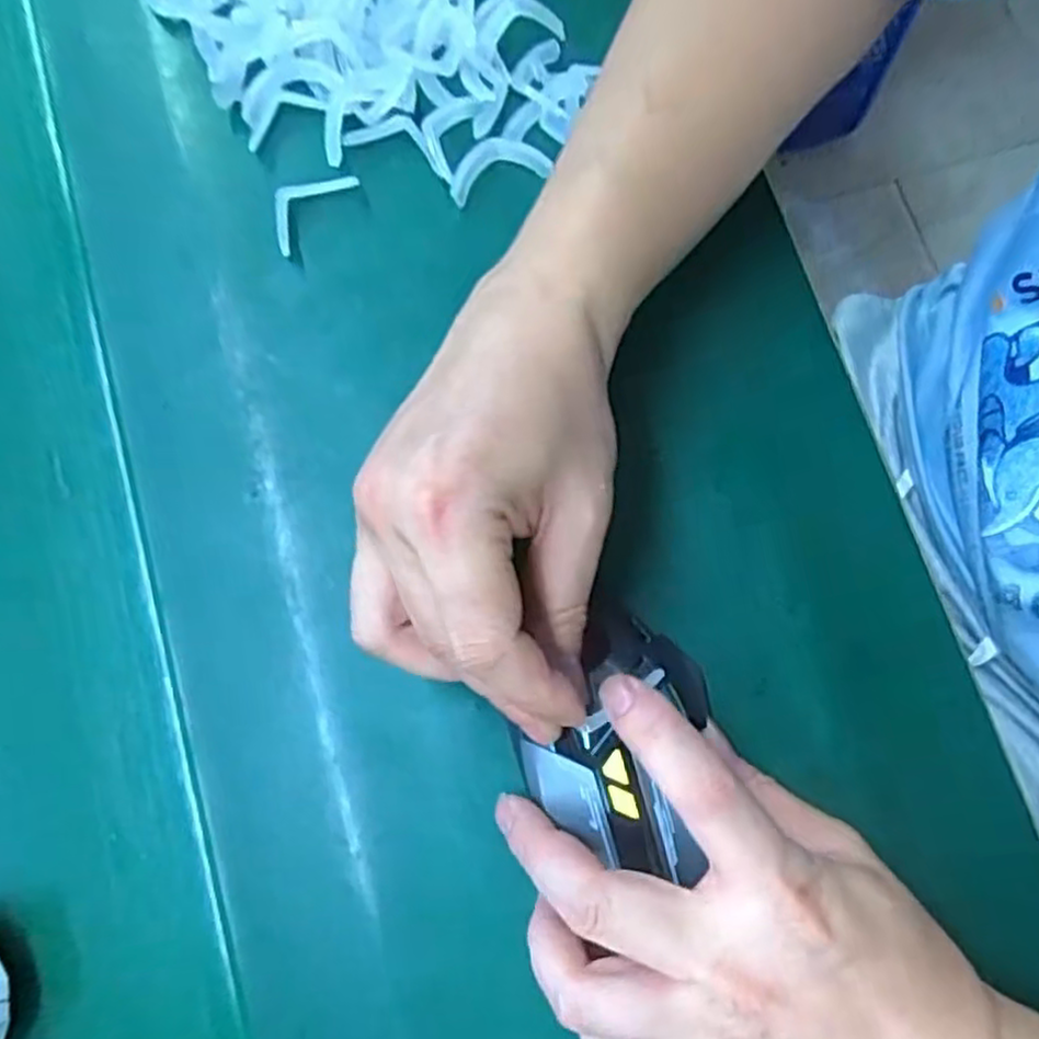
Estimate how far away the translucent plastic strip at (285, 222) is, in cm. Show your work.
Endpoints: (355, 176), (281, 255)
True size ≈ 4.7 cm
Size in the image = √((355 − 281)² + (255 − 176)²) = 108 px
Focal length ≈ 780 px
Depth = focal length × true size ÷ size in the image = 780 × 4.7 ÷ 108 = 33.9 cm
